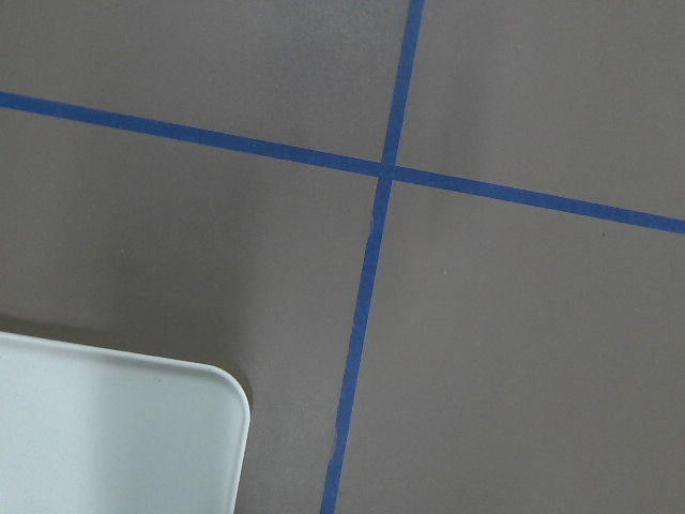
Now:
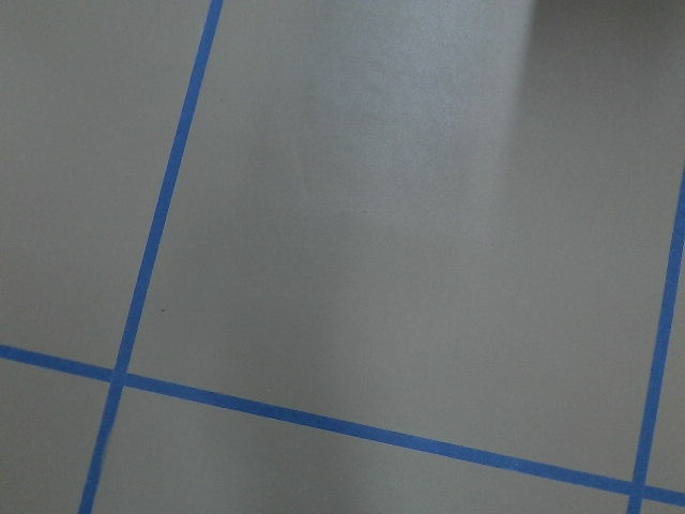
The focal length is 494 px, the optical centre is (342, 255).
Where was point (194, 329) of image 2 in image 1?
out of view
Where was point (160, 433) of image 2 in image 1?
out of view
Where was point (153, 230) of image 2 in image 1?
out of view
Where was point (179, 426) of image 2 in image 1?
out of view
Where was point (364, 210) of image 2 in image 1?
out of view
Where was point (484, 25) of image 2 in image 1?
out of view
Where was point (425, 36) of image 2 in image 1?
out of view
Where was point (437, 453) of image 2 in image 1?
[163, 137]
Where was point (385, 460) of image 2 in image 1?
[104, 146]
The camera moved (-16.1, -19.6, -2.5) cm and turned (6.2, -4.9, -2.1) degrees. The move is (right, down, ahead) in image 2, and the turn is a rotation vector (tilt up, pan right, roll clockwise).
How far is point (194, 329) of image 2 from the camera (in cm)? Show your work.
Same point in image 1: out of view, so can't triangulate
Depth by eye ≈ 38.2 cm
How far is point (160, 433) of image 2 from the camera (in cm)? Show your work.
Same point in image 1: out of view, so can't triangulate
Depth by eye ≈ 37.5 cm
